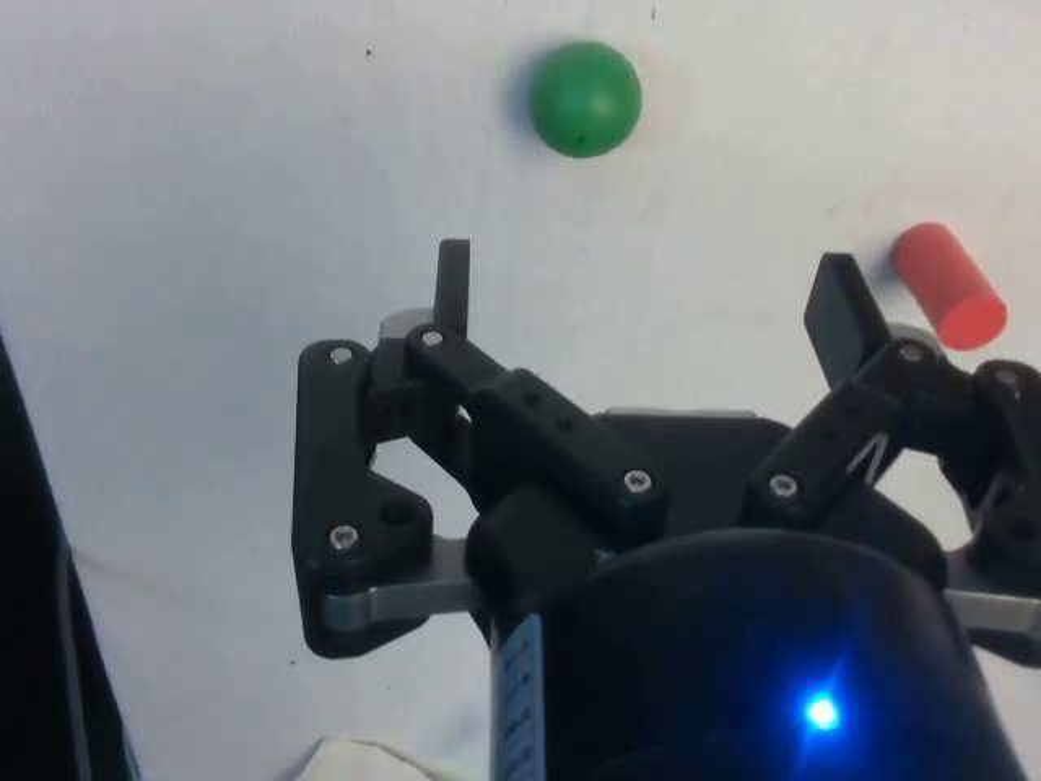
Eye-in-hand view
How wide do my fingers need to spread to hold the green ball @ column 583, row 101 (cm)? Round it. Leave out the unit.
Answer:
4
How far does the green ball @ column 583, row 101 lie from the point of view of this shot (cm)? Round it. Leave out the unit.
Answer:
37
